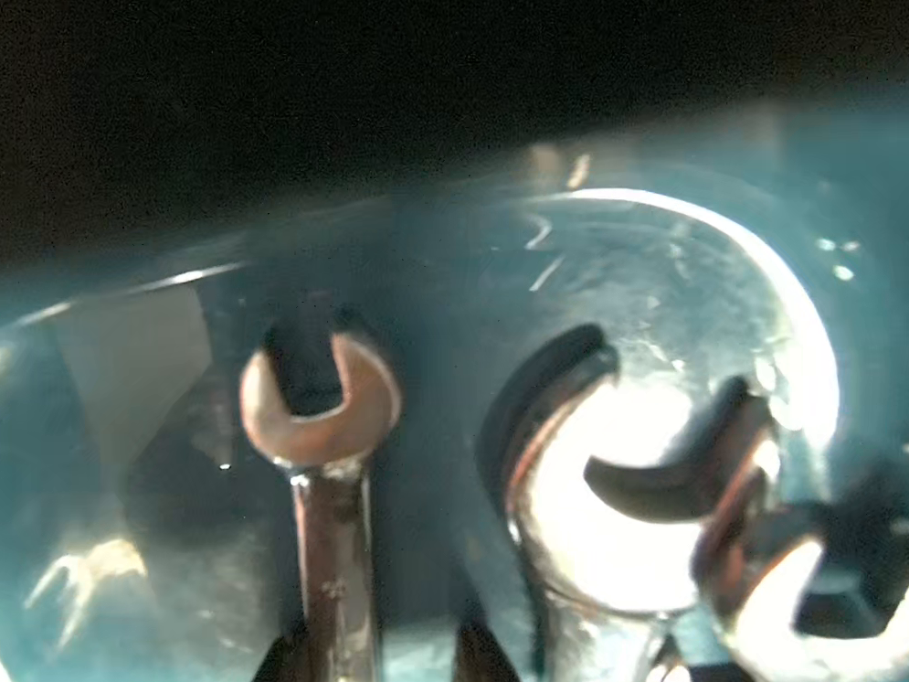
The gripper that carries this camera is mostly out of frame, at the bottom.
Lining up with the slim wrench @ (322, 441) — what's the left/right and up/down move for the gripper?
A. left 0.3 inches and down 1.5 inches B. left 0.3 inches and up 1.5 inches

B

